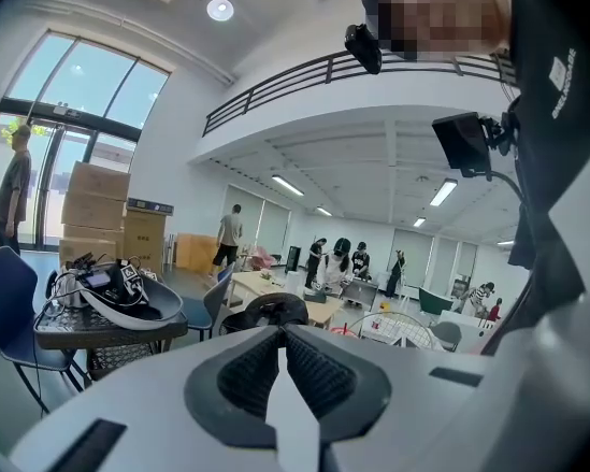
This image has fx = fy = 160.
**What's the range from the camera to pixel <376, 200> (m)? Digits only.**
3.89

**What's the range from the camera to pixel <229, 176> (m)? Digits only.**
3.91

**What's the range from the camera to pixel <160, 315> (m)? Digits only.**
0.48

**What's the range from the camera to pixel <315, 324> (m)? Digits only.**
1.20

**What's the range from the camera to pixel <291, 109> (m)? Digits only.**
1.64

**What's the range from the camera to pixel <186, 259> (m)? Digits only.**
3.16

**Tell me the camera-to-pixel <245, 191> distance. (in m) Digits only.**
4.41

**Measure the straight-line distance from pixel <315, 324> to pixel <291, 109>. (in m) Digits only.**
2.24

